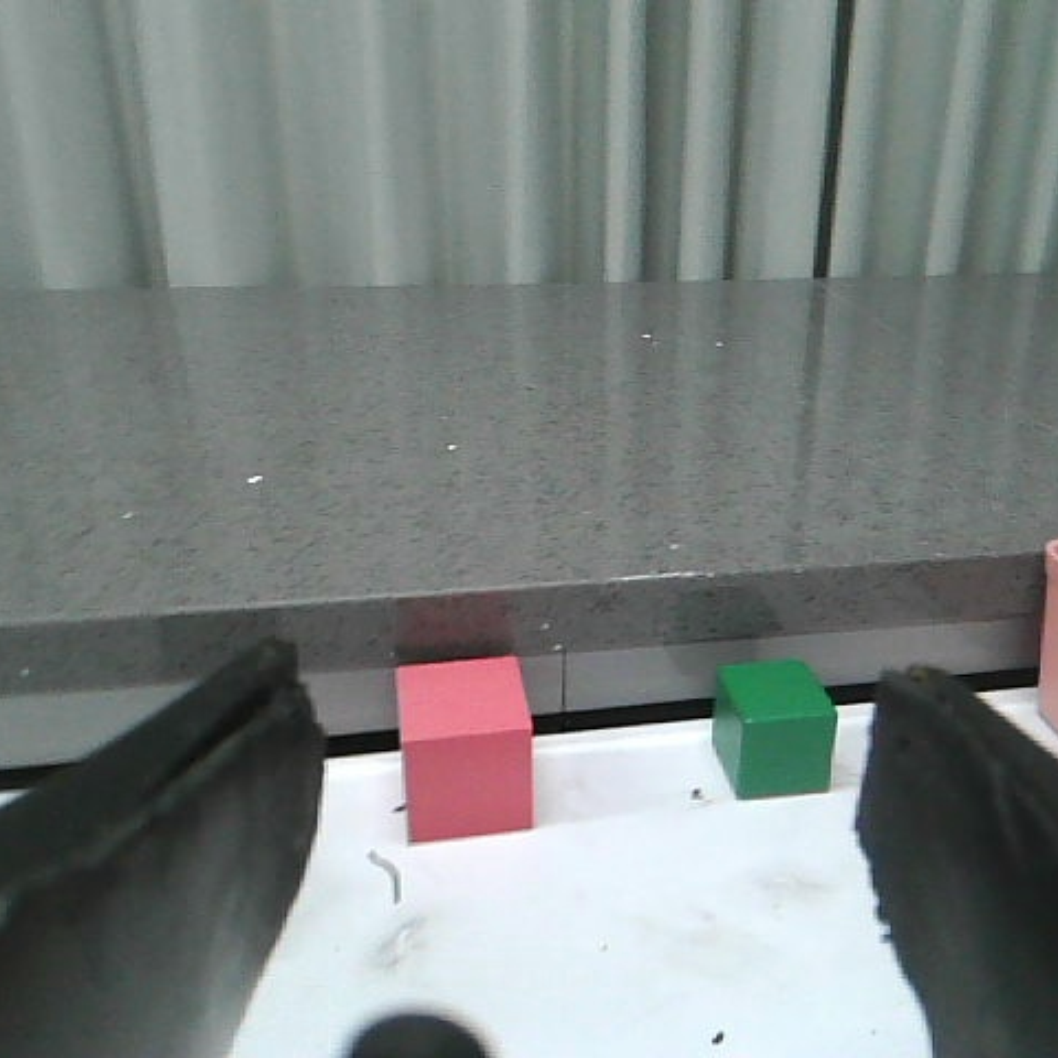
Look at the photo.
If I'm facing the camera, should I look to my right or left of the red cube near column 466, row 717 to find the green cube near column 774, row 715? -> Left
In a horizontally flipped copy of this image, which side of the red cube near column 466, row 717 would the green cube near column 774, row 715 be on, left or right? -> Left
